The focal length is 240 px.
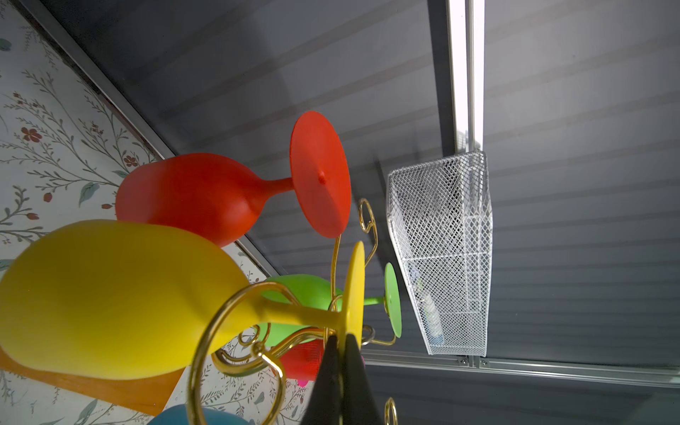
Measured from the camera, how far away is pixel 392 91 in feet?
0.991

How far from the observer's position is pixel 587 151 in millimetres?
305

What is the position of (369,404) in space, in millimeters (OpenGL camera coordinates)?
(8, -47, -62)

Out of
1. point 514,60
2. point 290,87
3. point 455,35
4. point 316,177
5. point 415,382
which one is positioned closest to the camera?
point 316,177

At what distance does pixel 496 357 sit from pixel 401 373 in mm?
314

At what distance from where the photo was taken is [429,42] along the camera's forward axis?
0.860 feet

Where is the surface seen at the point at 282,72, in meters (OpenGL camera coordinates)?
(-0.075, 0.171, -0.310)

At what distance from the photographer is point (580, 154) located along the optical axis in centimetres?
30.8

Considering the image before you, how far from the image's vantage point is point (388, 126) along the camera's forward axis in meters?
0.333

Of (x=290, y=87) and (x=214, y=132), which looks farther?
(x=214, y=132)

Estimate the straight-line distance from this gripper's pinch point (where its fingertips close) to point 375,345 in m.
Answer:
0.899

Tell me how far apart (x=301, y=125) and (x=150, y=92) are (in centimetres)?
37.5

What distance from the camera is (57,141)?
284 mm

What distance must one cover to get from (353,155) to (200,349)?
320 millimetres

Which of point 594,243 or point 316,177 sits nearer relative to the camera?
point 316,177

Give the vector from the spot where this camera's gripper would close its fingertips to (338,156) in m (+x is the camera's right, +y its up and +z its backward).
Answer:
(-0.001, 0.091, -0.087)

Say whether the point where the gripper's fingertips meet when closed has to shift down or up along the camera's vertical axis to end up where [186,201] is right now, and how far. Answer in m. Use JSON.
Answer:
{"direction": "up", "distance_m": 0.058}

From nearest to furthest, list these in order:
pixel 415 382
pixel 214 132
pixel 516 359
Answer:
pixel 214 132 → pixel 516 359 → pixel 415 382

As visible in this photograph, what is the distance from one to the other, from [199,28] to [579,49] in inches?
16.72

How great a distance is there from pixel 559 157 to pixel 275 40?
1.282 ft

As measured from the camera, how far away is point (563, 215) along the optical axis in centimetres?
37.0

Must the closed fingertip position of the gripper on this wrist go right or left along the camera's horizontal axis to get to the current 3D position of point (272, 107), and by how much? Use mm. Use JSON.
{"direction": "left", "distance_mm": 97}

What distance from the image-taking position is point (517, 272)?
477mm

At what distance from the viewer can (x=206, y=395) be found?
15.93 inches

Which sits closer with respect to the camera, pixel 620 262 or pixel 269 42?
pixel 269 42

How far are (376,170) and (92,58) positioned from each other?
443 mm

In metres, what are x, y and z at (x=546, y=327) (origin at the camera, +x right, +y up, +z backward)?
(0.509, -0.263, -0.587)
